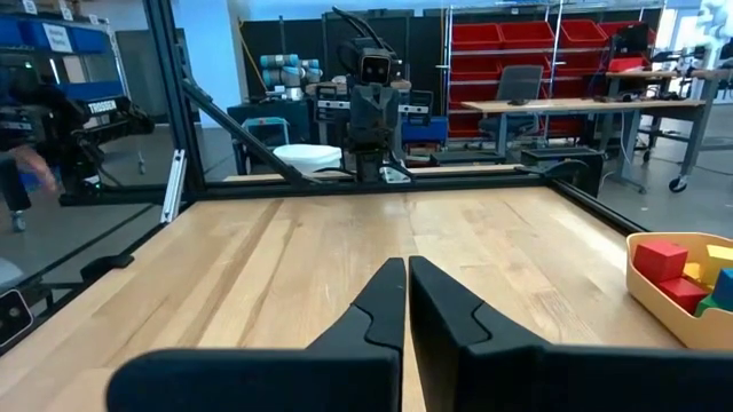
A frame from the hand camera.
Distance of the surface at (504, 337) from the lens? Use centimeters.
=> 6.2 cm
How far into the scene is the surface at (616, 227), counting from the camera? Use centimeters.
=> 55.6 cm
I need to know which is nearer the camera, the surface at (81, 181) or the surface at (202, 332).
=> the surface at (202, 332)
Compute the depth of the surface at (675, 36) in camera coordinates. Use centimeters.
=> 378.4 cm
